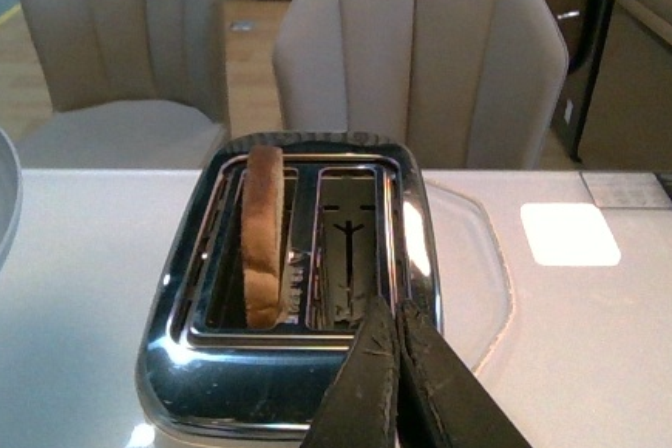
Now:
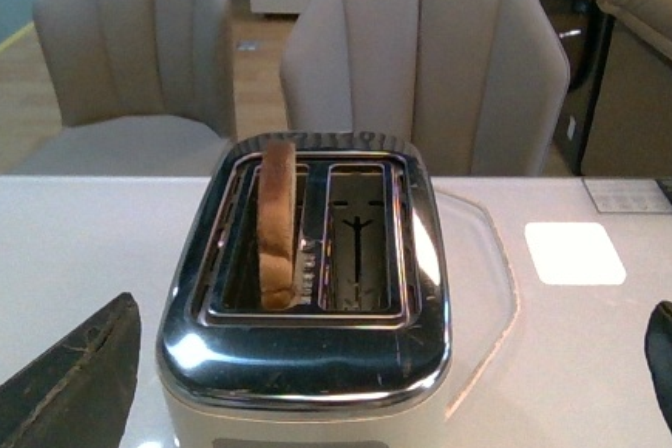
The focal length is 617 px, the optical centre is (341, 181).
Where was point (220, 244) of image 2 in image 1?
[204, 256]
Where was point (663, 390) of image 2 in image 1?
on the gripper
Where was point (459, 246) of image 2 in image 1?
[454, 244]
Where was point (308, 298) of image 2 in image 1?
[295, 317]
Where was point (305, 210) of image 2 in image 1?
[293, 216]
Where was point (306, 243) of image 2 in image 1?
[294, 255]
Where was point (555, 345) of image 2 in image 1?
[550, 346]
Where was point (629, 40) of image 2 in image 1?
[628, 23]
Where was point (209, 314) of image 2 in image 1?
[192, 333]
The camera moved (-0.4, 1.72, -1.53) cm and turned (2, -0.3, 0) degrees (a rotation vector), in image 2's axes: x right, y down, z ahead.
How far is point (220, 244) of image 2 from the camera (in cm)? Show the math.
In image 1: (204, 256)
Lens distortion: small
With the camera's turn undone = (204, 256) rotated by (-2, 0.3, 0) degrees = (207, 278)
Shift in y = 278 − 244 = 34 px
Pixels from centre = 278 − 181 = 97 px
Depth = (focal length × move down − pixels from centre × move ahead) ÷ shift = (617 × 1.72 − 97 × (-1.53)) ÷ 34 = (1061.24 − (-148.41)) ÷ 34 = 1209.65 ÷ 34 = 35.6 cm
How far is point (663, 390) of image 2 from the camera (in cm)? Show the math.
In image 1: it moves with the camera, so can't triangulate
Depth by eye ≈ 9.5 cm
